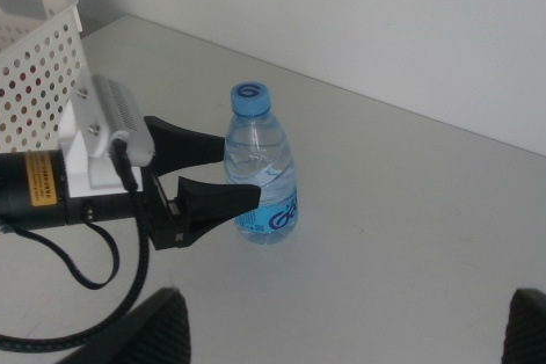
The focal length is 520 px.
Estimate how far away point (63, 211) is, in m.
0.341
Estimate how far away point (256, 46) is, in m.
0.761
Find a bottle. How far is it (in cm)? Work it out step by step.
Position in the image: (262, 166)
Opposite edges: (225, 167), (293, 157)
Size in the image = sqrt((293 - 225)^2 + (167 - 157)^2) = 69 px
Physical size ≈ 6.2 cm
Distance from the camera = focal length * physical size / size in the image = 520 * 6.2 / 69 = 46.7 cm
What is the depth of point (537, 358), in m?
0.102
